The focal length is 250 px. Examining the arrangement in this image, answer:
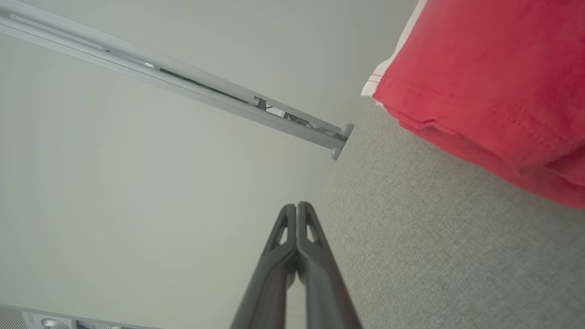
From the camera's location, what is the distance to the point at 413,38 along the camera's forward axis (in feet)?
0.572

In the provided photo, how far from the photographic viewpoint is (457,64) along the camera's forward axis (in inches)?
5.51

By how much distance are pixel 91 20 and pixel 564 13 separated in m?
0.720

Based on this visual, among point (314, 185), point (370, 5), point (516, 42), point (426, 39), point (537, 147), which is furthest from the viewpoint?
point (314, 185)

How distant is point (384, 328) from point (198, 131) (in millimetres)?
601

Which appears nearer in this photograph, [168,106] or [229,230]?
[168,106]

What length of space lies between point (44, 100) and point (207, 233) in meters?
0.528

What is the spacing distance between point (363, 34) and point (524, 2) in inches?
21.73

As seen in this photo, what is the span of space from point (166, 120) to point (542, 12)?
0.671 m

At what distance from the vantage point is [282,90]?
0.656 metres

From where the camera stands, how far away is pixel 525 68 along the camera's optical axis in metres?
0.105

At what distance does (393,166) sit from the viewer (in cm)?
24.5

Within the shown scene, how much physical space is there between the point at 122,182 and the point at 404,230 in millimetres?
732

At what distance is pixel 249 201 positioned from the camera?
77.5 centimetres

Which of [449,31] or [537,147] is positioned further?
[449,31]

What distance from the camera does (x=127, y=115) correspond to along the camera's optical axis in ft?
1.988

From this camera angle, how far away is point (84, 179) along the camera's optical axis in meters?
0.667

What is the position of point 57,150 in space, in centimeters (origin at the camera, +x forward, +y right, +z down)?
(62.6, -59.1, -3.4)

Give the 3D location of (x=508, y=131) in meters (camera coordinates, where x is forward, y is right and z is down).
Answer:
(0.095, 0.082, -0.012)

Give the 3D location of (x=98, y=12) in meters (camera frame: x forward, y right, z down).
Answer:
(0.516, -0.402, -0.316)

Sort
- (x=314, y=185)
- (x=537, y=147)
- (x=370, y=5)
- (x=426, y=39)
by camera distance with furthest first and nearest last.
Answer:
(x=314, y=185) → (x=370, y=5) → (x=426, y=39) → (x=537, y=147)

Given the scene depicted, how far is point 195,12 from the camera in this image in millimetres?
555

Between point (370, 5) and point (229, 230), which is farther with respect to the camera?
point (229, 230)
